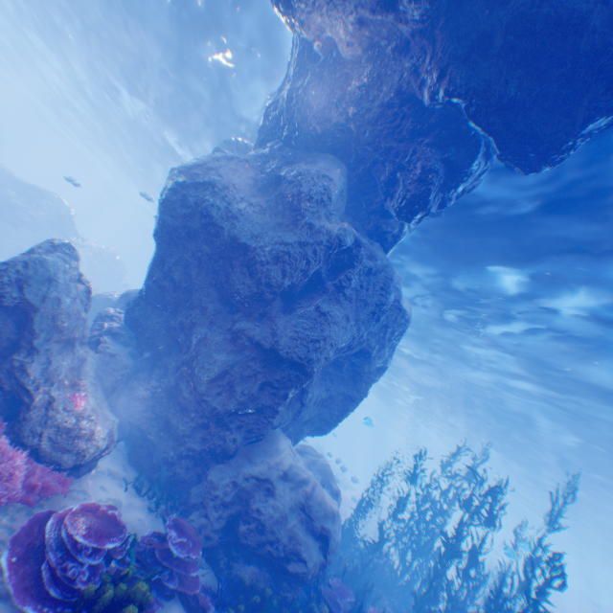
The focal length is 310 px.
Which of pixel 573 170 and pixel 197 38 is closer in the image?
pixel 573 170

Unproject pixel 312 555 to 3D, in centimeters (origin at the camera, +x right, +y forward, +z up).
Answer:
(15, 745, -604)

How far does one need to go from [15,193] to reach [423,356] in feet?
101

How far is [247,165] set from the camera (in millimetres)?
9438

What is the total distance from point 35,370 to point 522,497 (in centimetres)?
4494

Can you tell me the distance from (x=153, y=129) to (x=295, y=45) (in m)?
19.1

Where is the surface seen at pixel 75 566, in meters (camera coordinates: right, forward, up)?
(-3.29, 4.36, -3.70)

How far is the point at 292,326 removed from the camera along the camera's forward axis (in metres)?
8.42

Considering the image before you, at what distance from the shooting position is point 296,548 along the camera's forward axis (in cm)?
738

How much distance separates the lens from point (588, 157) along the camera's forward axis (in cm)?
723

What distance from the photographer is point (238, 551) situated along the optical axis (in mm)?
7555

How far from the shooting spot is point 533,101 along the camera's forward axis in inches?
233

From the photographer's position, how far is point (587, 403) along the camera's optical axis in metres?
14.2

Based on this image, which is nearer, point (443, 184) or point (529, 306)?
point (443, 184)

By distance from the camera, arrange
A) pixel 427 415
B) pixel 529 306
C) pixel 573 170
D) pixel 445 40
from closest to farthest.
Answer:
pixel 445 40 < pixel 573 170 < pixel 529 306 < pixel 427 415

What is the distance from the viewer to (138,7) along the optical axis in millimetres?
13562

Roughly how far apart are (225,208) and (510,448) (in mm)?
28887

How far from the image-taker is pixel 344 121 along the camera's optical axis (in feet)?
26.8

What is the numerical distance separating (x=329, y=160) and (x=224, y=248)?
4164 millimetres

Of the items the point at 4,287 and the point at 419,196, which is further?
the point at 419,196

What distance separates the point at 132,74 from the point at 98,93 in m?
9.22

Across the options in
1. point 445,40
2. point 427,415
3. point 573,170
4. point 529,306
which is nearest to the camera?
point 445,40

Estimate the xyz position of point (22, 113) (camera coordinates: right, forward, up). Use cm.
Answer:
(-5334, 5756, 3625)
